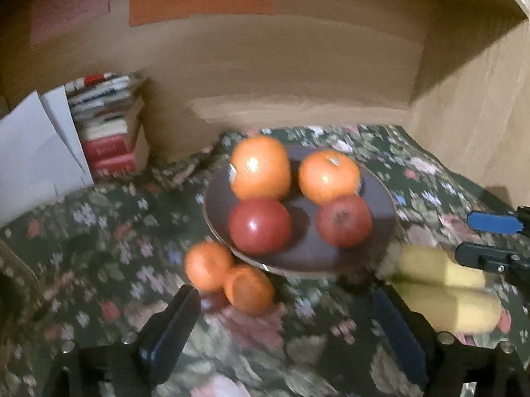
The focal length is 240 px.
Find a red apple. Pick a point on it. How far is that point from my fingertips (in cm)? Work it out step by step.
Where the fingertips would meet: at (287, 285), depth: about 13.1 cm
Red apple: at (343, 221), depth: about 18.7 cm
Ahead = object depth - fingertip depth = 18.7 - 13.1 = 5.6 cm
Right of the fingertips: about 4.3 cm
Down from the fingertips: about -3.6 cm
Total distance = sqrt(ahead^2 + right^2 + down^2) = sqrt(5.6^2 + 4.3^2 + (-3.6)^2) = 7.9 cm
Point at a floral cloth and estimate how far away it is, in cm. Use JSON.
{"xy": [295, 388], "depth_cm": 12.7}
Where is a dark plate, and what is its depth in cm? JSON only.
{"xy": [308, 256], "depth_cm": 20.0}
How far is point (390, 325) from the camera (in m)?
0.09
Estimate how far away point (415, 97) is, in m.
0.42
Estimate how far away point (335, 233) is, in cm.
18.9
